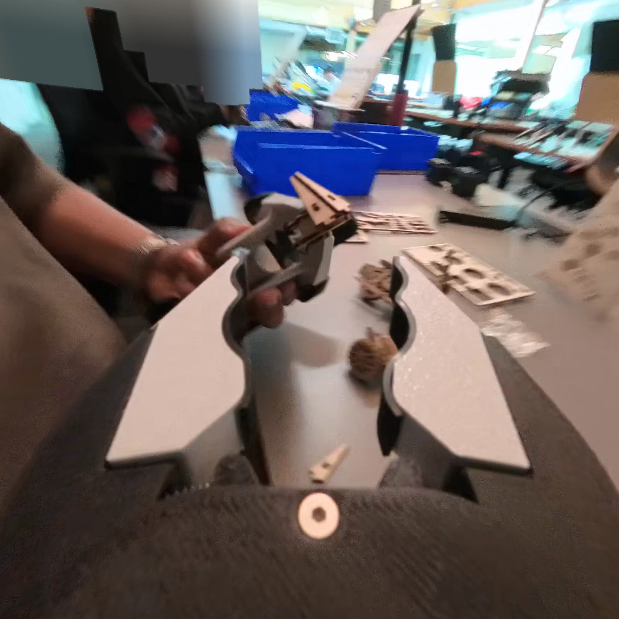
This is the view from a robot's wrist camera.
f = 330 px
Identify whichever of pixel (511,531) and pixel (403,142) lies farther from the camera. pixel (403,142)
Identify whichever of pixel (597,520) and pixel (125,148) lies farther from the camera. pixel (125,148)
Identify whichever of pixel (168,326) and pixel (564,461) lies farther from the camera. pixel (168,326)
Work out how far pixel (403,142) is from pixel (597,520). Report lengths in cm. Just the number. 105
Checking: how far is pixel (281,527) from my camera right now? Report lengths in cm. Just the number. 5
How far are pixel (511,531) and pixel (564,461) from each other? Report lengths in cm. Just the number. 2
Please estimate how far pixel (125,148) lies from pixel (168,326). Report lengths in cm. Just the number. 125
